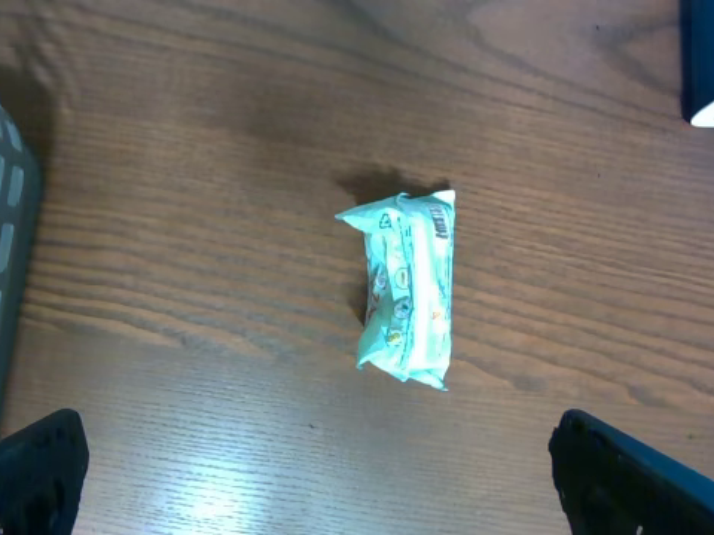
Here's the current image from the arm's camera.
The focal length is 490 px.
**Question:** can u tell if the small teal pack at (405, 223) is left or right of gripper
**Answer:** Right

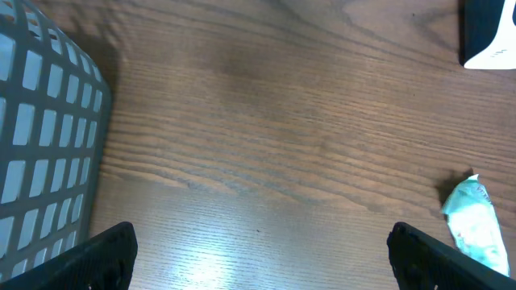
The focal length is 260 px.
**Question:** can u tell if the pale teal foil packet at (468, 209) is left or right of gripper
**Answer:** Right

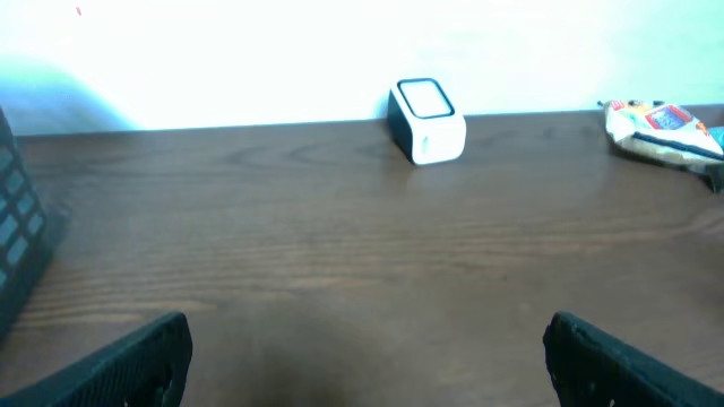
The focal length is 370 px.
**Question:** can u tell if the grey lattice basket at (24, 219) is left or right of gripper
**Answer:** Left

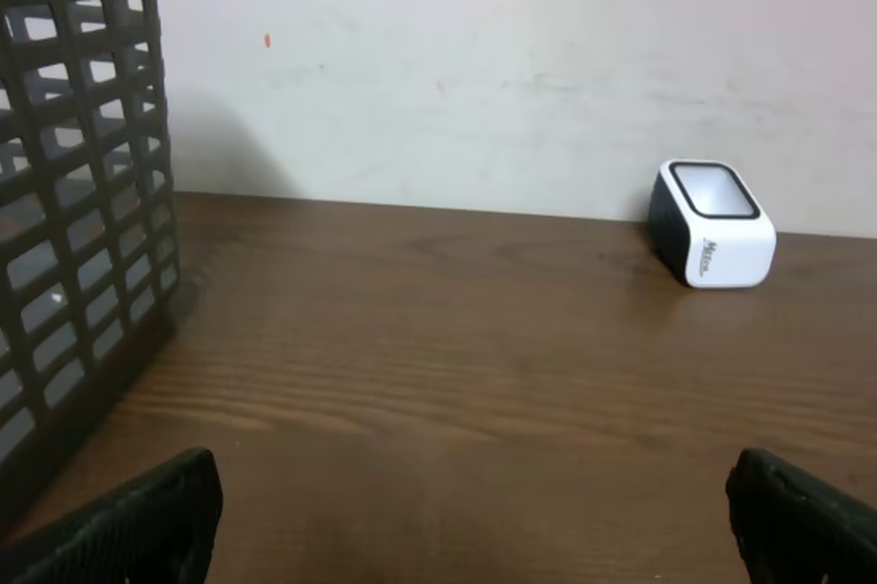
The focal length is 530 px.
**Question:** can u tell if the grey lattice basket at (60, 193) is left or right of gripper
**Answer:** Left

